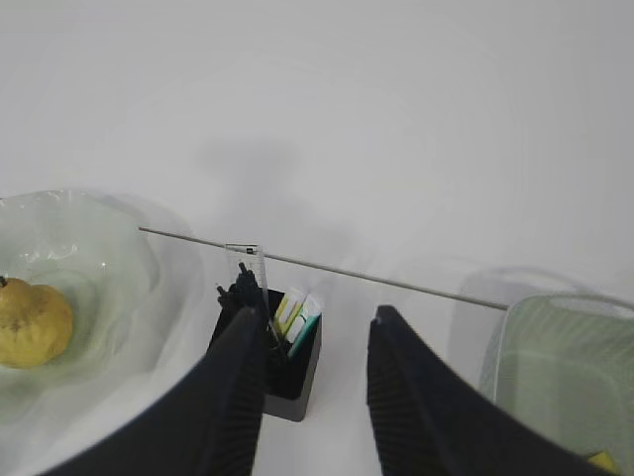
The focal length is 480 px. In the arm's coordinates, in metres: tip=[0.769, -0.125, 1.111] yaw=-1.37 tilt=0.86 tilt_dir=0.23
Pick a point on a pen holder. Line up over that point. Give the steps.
Pen holder: pixel (287, 396)
Where the gripper would land: (322, 409)
Gap right in the picture ≈ -0.025 m
Gap up in the picture ≈ 0.004 m
Picture right, in the arm's axes = (cos(yaw), sin(yaw)) = (cos(-1.37), sin(-1.37)) = (0.199, -0.980)
Picture up, in the arm's axes = (-sin(yaw), cos(yaw)) = (0.980, 0.199)
Move = gap right * picture right + gap up * picture up = -0.025 * (0.199, -0.980) + 0.004 * (0.980, 0.199) = (-0.001, 0.025) m
Goal = tip + move = (0.769, -0.125) + (-0.001, 0.025) = (0.768, -0.100) m
Length of the move = sqrt((-0.001)^2 + 0.025^2) = 0.025 m
Lined up before moving (within 0.02 m)? 0.025 >= 0.02, so no
